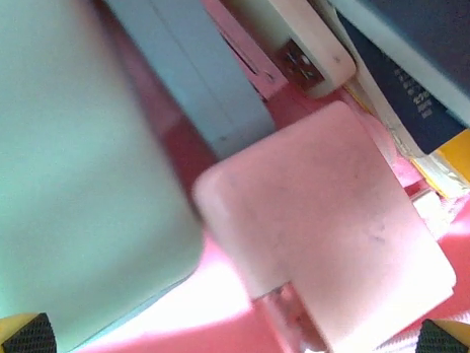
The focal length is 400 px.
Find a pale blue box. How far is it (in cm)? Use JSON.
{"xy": [178, 57], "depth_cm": 14.6}
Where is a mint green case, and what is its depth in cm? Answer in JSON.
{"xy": [36, 147], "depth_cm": 12.3}
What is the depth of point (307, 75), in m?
0.168
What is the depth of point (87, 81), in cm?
12.7
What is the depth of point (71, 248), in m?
0.125
